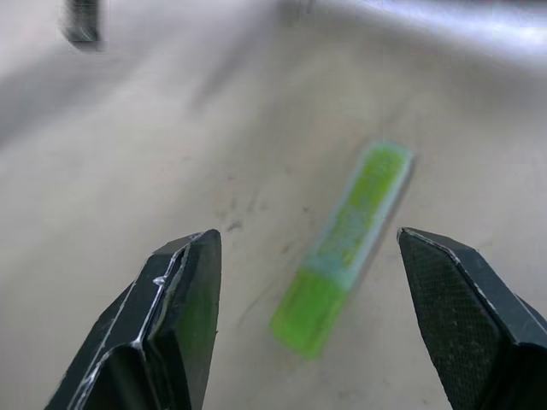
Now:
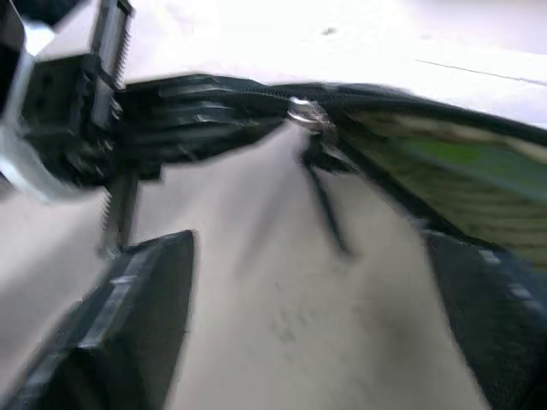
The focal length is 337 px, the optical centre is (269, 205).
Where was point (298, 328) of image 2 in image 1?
[239, 219]
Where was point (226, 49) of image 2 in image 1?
out of view
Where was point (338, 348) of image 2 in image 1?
[276, 239]
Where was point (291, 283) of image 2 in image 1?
[236, 175]
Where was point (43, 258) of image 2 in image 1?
out of view
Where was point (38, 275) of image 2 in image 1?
out of view
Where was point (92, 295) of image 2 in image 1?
on the gripper
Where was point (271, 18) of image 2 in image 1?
out of view
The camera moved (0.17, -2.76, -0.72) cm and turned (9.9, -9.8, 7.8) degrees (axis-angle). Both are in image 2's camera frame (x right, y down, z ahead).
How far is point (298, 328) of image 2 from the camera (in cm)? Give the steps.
Match in image 1: (239, 219)
Lens distortion: small
Without the rotation = (239, 219) rotated by (-9.9, 9.8, -7.8) degrees = (303, 278)
Shift in y = 278 − 328 = -50 px
Pixels from centre = 278 − 205 = 73 px
Depth = (focal length × move down − pixels from centre × move ahead) ÷ shift = (337 × (-2.76) − 73 × (-0.72)) ÷ (-50) = (-930.12 − (-52.56)) ÷ (-50) = -877.56 ÷ (-50) = 17.6 cm
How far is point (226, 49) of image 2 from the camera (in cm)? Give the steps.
Match in image 1: out of view, so can't triangulate
Depth ≈ 31.3 cm
